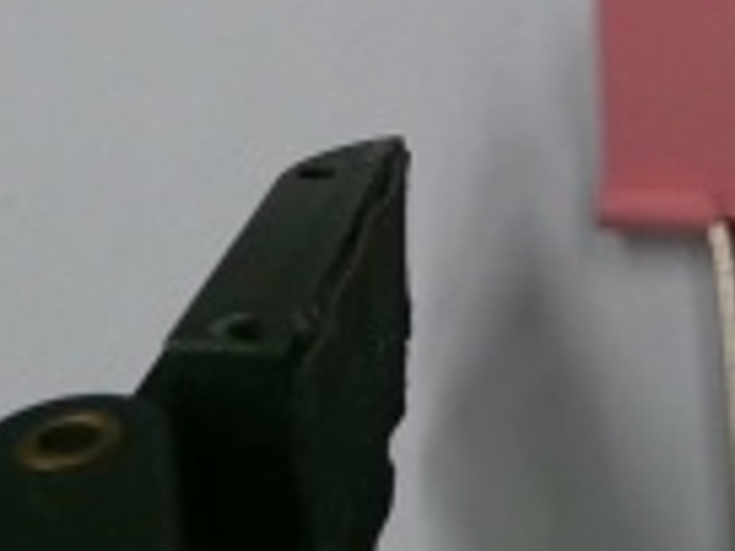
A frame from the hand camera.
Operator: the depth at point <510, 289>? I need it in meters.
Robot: About 0.116 m.
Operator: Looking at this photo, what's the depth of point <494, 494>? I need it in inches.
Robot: Looks like 4.4 in.
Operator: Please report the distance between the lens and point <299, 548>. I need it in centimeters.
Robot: Around 7.4 cm.
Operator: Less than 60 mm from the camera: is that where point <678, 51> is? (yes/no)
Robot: no
